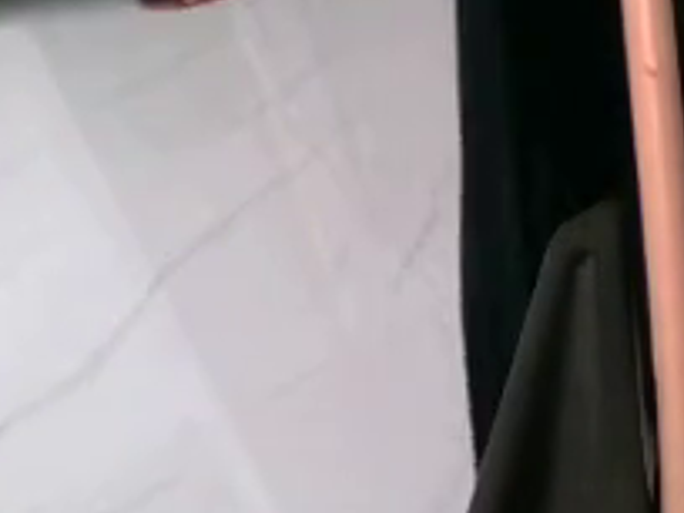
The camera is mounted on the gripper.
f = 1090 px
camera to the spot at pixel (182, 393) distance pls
Roughly 68.7 in from the viewpoint.

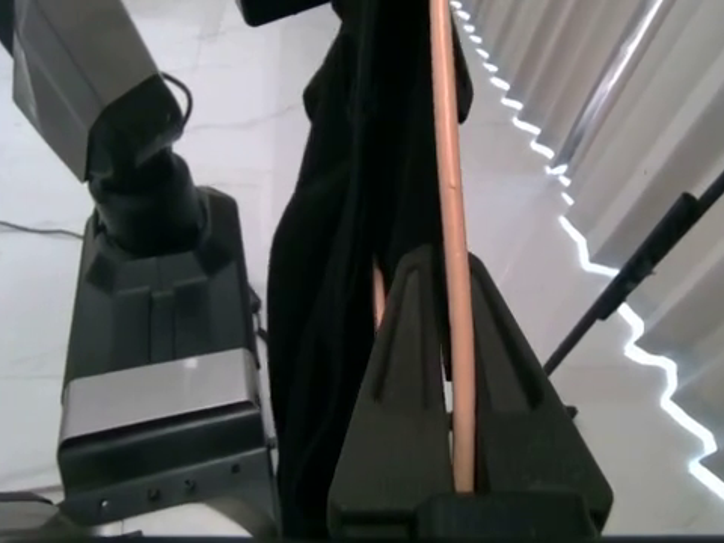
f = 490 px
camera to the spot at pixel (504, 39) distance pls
Roughly 92.2 in from the viewpoint.

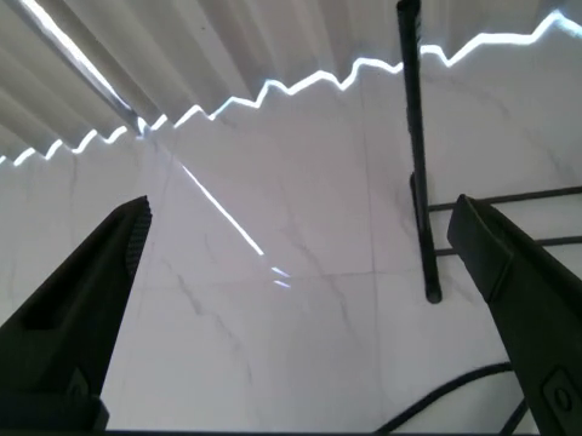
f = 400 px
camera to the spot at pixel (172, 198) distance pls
Roughly 55.9 in from the viewpoint.

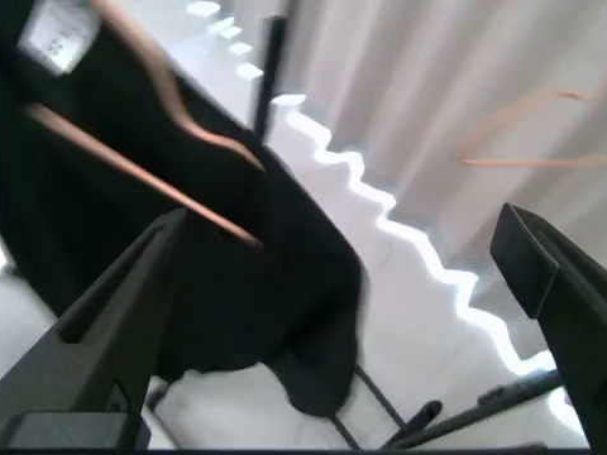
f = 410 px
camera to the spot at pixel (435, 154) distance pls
Roughly 52.3 in from the viewpoint.

